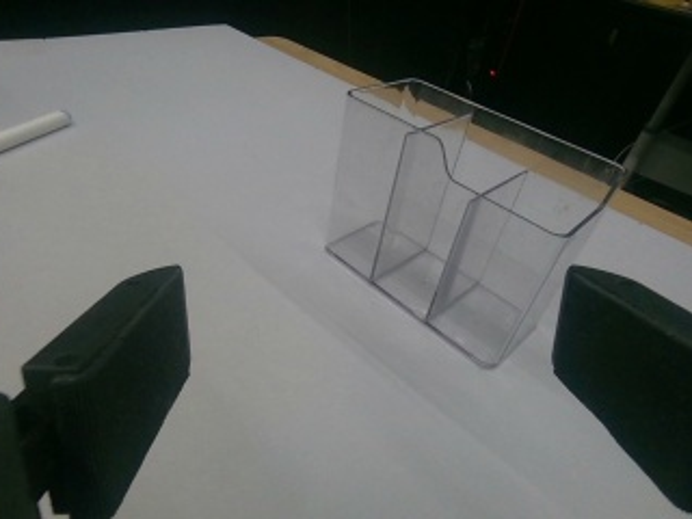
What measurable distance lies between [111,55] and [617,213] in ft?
1.802

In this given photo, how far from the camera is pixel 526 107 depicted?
6.571ft

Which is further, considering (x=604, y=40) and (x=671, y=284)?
(x=604, y=40)

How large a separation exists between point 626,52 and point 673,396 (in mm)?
1971

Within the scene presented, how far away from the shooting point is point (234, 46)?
622 mm

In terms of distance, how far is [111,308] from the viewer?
0.074 m

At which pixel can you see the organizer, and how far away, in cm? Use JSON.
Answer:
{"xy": [468, 217], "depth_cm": 21.2}

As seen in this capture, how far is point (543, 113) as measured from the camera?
1949 millimetres

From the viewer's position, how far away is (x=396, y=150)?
23.1 cm

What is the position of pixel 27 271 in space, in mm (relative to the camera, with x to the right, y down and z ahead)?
(-172, 6, 242)

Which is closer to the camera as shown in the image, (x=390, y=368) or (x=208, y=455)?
(x=208, y=455)

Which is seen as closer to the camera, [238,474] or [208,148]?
[238,474]

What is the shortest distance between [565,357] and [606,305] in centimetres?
1.6

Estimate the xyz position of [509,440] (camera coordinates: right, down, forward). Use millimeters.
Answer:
(74, 82, 216)

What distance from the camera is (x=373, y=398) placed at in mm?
220

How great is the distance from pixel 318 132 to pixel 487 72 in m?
1.897

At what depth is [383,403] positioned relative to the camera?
220 millimetres

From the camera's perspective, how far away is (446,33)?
1663 mm
